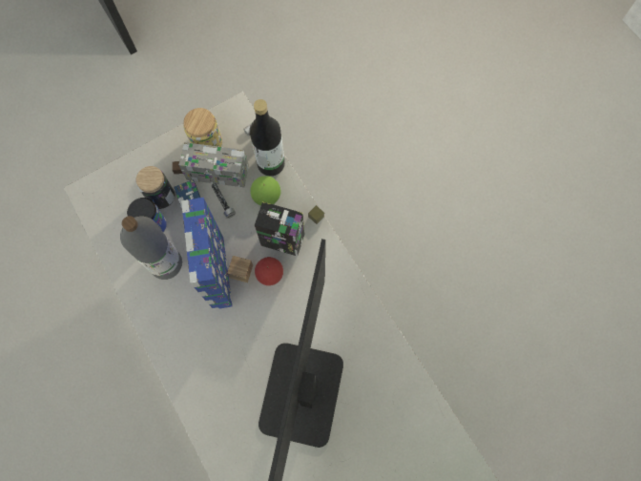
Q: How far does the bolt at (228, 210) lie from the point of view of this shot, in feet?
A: 5.0
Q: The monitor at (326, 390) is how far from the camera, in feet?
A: 4.6
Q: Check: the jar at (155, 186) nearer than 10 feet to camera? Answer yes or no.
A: yes
